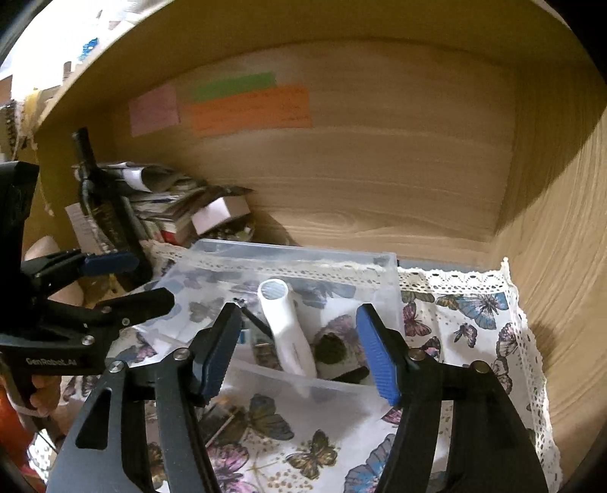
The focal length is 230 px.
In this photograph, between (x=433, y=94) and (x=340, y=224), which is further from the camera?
(x=340, y=224)

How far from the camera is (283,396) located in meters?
0.193

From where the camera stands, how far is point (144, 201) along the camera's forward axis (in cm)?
31.3

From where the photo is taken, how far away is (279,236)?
415mm

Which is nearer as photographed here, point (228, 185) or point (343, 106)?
point (343, 106)

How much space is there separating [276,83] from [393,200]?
24.2 cm

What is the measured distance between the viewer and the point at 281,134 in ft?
1.026

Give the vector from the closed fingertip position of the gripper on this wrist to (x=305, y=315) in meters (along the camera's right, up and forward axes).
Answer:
(0.008, -0.041, 0.148)

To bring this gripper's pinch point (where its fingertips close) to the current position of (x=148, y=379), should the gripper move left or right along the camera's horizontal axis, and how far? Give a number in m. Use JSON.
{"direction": "left", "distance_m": 0.054}

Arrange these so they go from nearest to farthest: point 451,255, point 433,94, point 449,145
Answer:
1. point 433,94
2. point 449,145
3. point 451,255

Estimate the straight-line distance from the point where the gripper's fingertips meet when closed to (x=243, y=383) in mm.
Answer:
135

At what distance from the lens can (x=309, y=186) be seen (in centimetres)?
35.1

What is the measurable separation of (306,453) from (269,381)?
8.4cm

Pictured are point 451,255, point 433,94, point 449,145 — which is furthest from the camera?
point 451,255

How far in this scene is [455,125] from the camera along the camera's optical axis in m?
0.231

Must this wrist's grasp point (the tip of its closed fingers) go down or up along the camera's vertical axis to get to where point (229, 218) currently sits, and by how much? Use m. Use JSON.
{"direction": "up", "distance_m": 0.087}

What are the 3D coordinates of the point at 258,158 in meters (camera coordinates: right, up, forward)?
(-0.061, 0.146, 0.344)

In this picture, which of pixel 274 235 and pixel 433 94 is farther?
pixel 274 235

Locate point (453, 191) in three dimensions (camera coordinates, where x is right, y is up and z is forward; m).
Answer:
(0.231, 0.090, 0.285)

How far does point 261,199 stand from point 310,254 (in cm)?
16.0

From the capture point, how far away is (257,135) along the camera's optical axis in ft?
1.056

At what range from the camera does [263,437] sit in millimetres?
159

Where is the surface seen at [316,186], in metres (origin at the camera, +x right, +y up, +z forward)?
(0.028, 0.100, 0.348)

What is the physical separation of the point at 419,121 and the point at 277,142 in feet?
0.681

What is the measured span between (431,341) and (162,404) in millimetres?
266

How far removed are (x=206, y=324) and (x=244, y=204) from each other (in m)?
0.206

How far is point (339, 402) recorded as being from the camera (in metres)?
0.184
